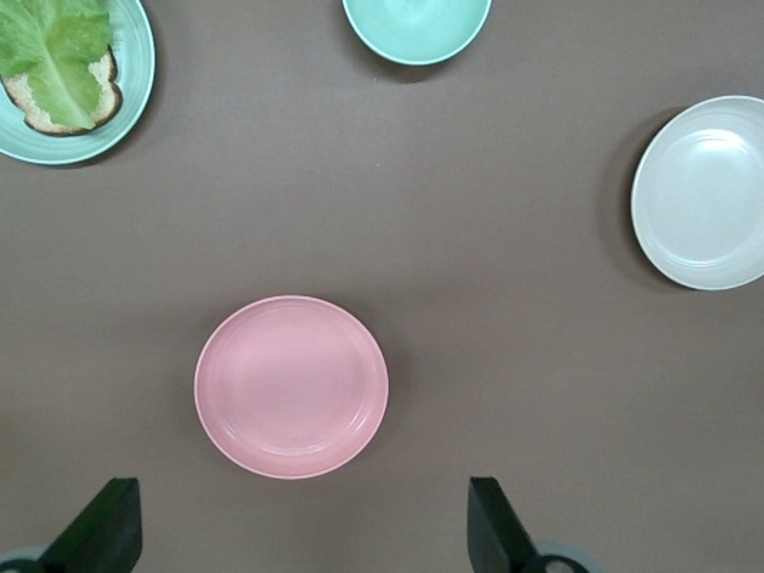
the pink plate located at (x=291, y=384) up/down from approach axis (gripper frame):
9cm down
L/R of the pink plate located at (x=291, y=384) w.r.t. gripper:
left
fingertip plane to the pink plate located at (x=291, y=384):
42cm
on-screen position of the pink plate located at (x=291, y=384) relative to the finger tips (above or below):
above
